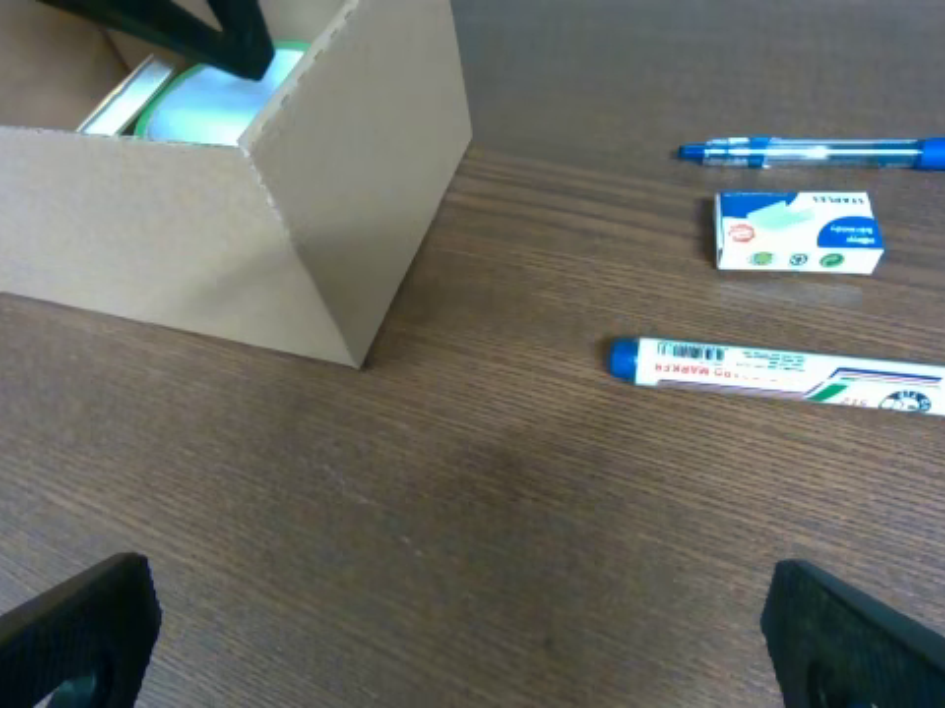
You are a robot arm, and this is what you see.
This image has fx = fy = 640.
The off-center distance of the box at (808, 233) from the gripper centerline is 12.0 cm to the right.
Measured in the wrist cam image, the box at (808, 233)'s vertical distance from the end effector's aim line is 1.6 cm up.
